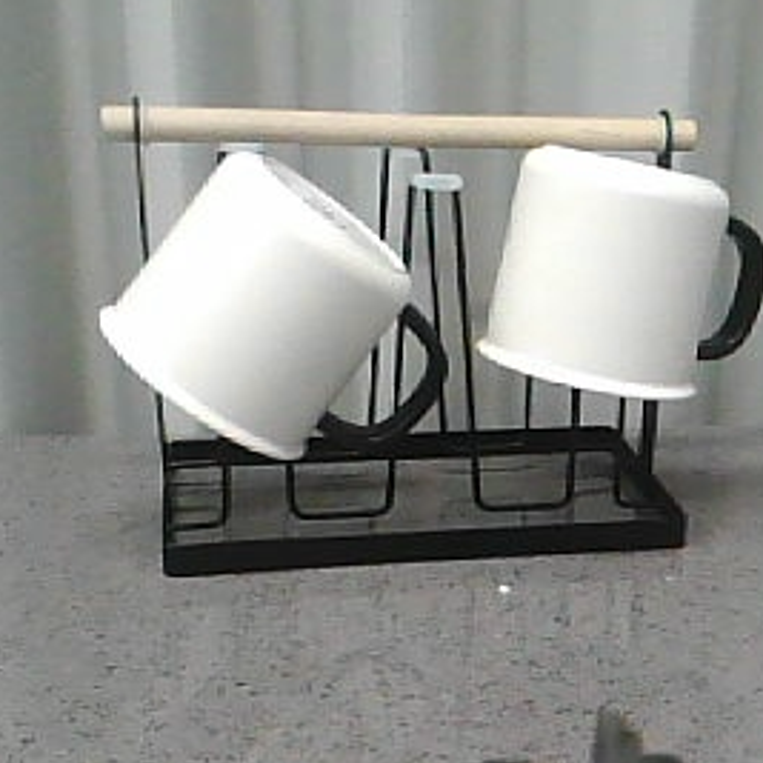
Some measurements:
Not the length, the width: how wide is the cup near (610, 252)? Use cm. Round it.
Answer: Best guess: 9 cm.
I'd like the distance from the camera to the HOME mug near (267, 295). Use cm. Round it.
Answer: It's roughly 52 cm from the lens.
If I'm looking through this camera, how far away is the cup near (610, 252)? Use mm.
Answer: 543 mm from the camera.
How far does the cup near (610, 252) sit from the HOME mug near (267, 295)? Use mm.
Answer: 131 mm
